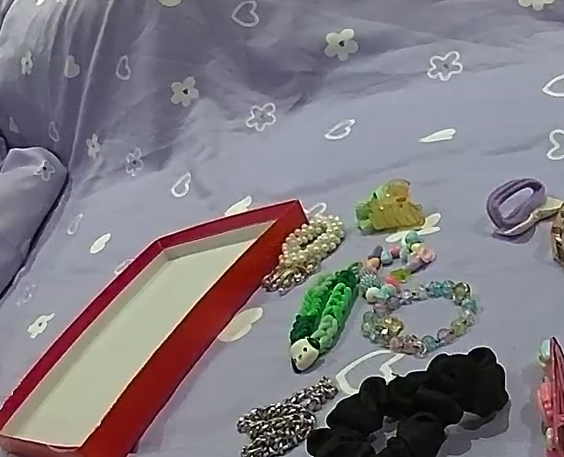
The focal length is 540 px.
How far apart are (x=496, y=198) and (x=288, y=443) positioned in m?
0.203

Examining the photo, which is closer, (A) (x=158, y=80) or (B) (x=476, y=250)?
(B) (x=476, y=250)

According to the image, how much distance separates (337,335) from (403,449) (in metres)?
0.136

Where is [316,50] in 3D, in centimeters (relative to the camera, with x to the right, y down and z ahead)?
(3.2, -23.4, 68.5)

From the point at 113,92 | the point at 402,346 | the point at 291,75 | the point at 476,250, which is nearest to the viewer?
the point at 402,346

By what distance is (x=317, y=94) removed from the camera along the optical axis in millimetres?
692

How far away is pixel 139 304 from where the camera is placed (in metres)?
0.544

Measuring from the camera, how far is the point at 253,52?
71.9cm

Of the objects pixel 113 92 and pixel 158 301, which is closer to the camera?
pixel 158 301

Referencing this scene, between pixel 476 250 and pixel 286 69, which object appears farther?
pixel 286 69

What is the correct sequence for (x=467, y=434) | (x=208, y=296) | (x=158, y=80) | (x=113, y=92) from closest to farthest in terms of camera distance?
(x=467, y=434) → (x=208, y=296) → (x=158, y=80) → (x=113, y=92)

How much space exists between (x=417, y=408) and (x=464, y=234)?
0.185m

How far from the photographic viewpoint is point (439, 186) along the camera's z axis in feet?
1.389

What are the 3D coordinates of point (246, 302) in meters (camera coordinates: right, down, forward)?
(-0.028, 0.056, 0.416)

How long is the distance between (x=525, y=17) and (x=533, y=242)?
0.385 meters

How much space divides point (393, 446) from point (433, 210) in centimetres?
24.6

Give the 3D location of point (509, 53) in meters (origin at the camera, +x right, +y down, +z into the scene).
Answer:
(0.241, -0.213, 0.564)

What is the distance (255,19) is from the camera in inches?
27.91

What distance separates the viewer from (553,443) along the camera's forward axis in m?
0.165

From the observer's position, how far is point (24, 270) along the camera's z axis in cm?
87.1

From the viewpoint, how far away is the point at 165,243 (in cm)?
61.3

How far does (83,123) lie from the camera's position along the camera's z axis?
91.5cm

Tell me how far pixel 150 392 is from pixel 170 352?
0.031m
